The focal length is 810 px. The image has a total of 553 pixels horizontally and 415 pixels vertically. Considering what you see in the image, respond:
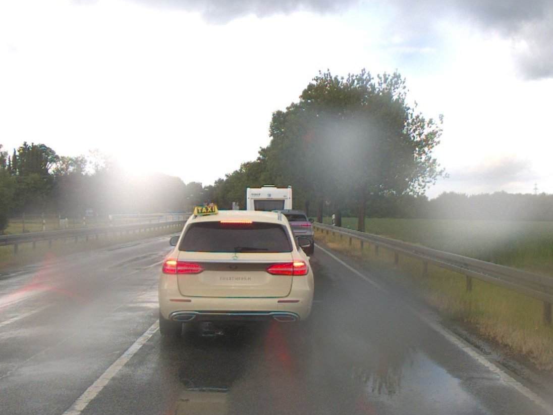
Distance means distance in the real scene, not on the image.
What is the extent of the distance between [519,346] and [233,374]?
10.2 feet

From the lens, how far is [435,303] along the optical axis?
42.5ft

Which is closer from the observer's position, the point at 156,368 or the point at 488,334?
the point at 156,368

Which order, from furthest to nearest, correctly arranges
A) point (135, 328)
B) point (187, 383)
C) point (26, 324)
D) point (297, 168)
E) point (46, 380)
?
point (297, 168), point (26, 324), point (135, 328), point (187, 383), point (46, 380)

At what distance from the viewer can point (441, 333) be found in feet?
33.2

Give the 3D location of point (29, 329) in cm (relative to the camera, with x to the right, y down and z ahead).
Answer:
(-309, 146, 1029)

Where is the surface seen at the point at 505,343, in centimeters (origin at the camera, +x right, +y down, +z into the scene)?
(261, 147, 922)

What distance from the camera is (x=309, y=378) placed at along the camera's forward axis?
876 centimetres

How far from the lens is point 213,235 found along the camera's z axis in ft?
29.3

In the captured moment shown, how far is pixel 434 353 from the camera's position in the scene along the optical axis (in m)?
8.76

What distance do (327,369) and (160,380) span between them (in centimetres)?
196

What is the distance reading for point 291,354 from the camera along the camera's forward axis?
28.5 ft

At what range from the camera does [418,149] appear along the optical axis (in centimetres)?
5502

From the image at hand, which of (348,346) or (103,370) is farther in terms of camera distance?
(348,346)

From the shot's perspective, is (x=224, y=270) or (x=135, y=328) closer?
(x=224, y=270)

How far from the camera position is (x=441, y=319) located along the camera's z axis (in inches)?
448

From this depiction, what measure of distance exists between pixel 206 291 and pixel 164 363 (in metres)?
0.85

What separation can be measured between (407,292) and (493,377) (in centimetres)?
775

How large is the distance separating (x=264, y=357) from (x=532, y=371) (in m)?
2.77

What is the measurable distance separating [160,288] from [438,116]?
48.1m

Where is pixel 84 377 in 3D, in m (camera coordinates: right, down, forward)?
(-1.75, 1.48, 7.46)

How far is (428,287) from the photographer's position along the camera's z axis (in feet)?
49.1

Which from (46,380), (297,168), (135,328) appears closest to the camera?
(46,380)
